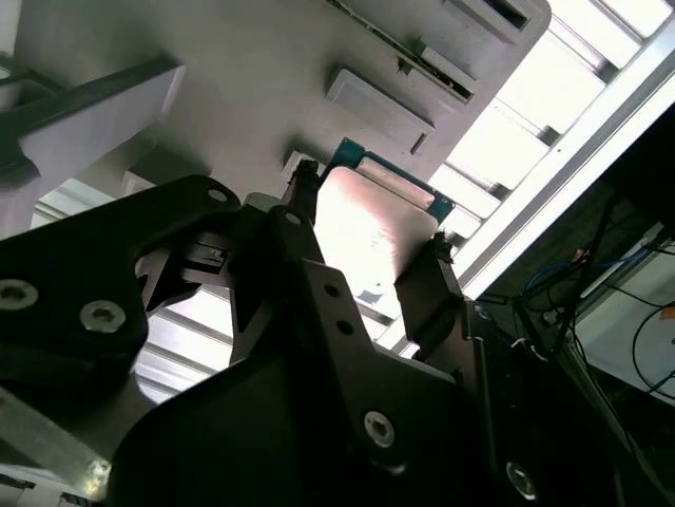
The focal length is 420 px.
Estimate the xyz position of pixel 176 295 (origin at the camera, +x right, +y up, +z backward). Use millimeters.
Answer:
(-39, -11, -102)

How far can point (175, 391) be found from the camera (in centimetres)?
35.2

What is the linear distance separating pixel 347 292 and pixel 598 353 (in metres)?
1.466

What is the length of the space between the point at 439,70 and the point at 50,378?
0.604ft

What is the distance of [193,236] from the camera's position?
0.100m

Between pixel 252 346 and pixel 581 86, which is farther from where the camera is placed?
pixel 581 86

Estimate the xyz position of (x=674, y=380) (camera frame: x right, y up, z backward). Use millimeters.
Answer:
(1092, -416, -1334)

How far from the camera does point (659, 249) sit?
1.038 m

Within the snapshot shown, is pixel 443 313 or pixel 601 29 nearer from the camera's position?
pixel 443 313

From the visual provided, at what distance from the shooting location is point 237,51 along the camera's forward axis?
0.205 meters

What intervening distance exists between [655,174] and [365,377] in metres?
1.232

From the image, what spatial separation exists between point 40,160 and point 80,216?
5.6 centimetres

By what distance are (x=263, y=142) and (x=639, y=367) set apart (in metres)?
1.528

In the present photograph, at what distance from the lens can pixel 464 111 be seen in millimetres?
218

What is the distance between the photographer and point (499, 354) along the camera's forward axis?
98mm

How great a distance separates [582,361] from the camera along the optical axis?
1.033 m

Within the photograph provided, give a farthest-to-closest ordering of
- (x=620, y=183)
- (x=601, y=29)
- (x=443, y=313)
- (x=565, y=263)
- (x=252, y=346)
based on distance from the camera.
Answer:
(x=565, y=263) > (x=620, y=183) > (x=601, y=29) > (x=443, y=313) > (x=252, y=346)

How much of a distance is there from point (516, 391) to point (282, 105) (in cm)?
18.1

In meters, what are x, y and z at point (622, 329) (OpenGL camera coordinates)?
(0.844, -0.227, -1.216)

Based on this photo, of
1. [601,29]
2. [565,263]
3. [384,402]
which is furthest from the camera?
[565,263]

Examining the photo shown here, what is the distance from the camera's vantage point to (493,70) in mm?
207

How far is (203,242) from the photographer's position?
10.2 cm

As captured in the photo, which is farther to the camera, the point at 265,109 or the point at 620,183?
the point at 620,183
